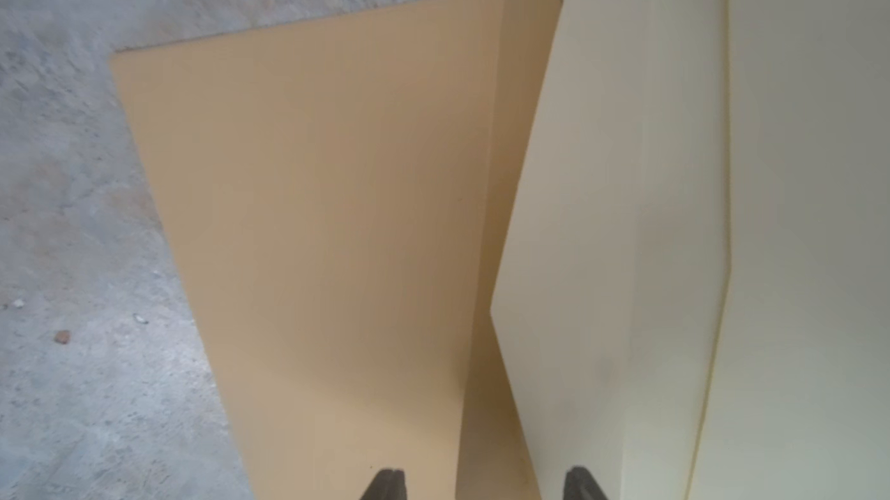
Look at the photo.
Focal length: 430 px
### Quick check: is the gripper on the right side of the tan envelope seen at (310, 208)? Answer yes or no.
yes

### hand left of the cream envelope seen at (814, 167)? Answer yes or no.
yes

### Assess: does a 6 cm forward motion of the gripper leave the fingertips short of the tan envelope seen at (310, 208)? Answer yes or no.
no

